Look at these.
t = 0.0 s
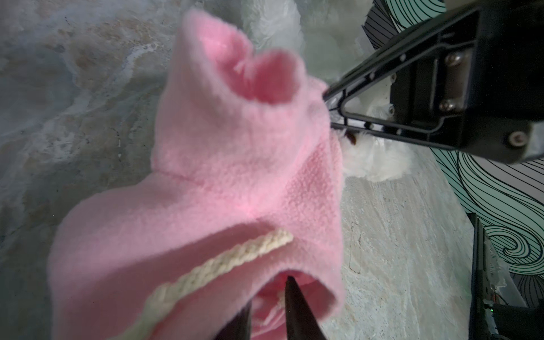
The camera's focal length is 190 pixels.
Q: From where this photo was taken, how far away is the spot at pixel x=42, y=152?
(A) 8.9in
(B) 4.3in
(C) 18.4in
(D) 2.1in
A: (B) 4.3in
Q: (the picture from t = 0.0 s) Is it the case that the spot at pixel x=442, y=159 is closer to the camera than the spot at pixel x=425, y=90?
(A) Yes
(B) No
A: (B) No
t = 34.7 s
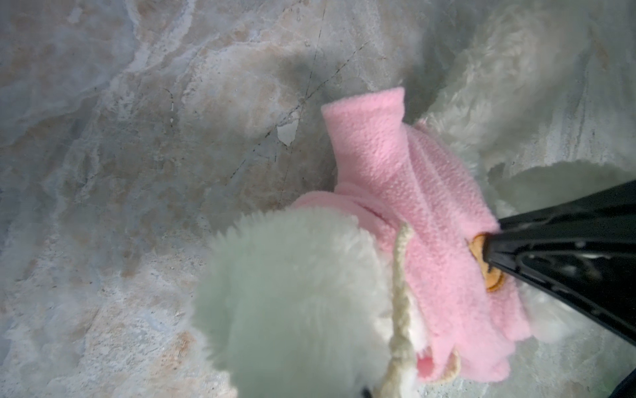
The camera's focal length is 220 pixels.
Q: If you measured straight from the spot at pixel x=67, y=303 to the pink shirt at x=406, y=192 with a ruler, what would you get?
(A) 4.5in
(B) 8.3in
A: (B) 8.3in
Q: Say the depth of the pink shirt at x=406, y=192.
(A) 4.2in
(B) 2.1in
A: (A) 4.2in
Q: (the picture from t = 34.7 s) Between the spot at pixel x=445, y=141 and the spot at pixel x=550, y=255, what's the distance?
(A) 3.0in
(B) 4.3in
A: (A) 3.0in
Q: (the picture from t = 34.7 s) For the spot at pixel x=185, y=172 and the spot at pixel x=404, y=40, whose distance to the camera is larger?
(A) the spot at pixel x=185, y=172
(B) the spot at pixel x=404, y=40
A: (B) the spot at pixel x=404, y=40
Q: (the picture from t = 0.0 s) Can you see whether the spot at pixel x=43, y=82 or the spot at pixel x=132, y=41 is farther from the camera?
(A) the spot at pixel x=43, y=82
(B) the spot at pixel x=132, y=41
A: (B) the spot at pixel x=132, y=41
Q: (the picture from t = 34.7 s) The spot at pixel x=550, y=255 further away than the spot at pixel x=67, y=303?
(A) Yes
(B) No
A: (B) No
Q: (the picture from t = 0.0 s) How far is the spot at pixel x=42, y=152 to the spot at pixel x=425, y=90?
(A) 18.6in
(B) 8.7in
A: (B) 8.7in
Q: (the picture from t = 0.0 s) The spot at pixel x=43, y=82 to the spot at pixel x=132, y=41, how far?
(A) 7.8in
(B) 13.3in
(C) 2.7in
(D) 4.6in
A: (C) 2.7in
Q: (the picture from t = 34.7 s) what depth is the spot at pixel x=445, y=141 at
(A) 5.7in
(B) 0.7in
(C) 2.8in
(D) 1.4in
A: (A) 5.7in
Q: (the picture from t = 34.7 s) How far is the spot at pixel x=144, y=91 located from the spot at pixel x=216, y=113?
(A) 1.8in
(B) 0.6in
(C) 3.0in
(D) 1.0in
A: (A) 1.8in
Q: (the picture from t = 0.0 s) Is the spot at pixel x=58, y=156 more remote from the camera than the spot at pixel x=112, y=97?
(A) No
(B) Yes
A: (A) No
